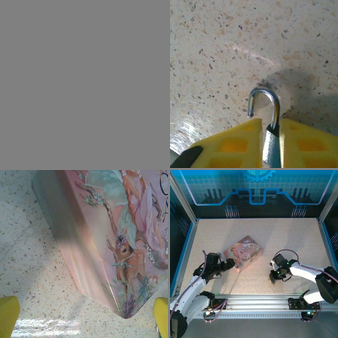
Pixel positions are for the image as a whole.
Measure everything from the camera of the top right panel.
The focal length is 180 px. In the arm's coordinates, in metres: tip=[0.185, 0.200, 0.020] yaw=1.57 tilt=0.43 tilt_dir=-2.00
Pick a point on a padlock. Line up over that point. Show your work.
Padlock: at (270, 152)
Where the gripper would land: (277, 118)
Error right in the picture ≈ -0.001 m
Error up in the picture ≈ -0.018 m
Picture right, in the arm's axes = (cos(yaw), sin(yaw)) = (cos(1.57), sin(1.57)) = (0.001, 1.000)
Picture up, in the arm's axes = (-sin(yaw), cos(yaw)) = (-1.000, 0.001)
Move = error right × picture right + error up × picture up = -0.001 × (0.001, 1.000) + (-0.018) × (-1.000, 0.001) = (0.018, -0.001) m
Target = tip + move = (0.185, 0.200) + (0.018, -0.001) = (0.203, 0.199) m
Length of the move = √(0.018² + (-0.001)²) = 0.018 m
Lined up before the move (within 0.02 m)? 0.018 < 0.02, so yes
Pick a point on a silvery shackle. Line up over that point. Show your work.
Silvery shackle: at (276, 108)
Where the gripper would land: (277, 118)
Error right in the picture ≈ 0.000 m
Error up in the picture ≈ 0.006 m
Picture right, in the arm's axes = (cos(yaw), sin(yaw)) = (cos(1.57), sin(1.57)) = (0.001, 1.000)
Picture up, in the arm's axes = (-sin(yaw), cos(yaw)) = (-1.000, 0.001)
Move = error right × picture right + error up × picture up = 0.000 × (0.001, 1.000) + 0.006 × (-1.000, 0.001) = (-0.006, 0.000) m
Target = tip + move = (0.185, 0.200) + (-0.006, 0.000) = (0.179, 0.200) m
Length of the move = √((-0.006)² + 0.000²) = 0.006 m
Lined up before the move (within 0.02 m)? 0.006 < 0.02, so yes
